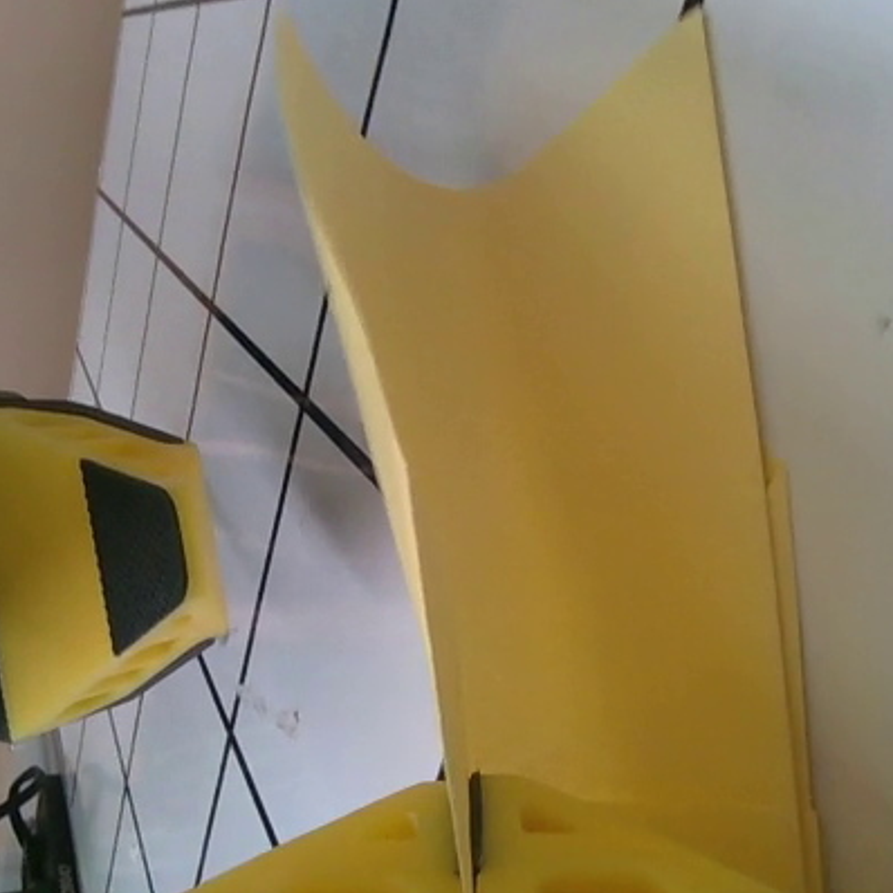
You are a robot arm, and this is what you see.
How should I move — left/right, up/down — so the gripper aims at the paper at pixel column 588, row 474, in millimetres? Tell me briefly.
Shift 16 millimetres to the right and 22 millimetres up.

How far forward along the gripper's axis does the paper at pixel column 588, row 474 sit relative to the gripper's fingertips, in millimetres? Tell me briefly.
About 43 millimetres.

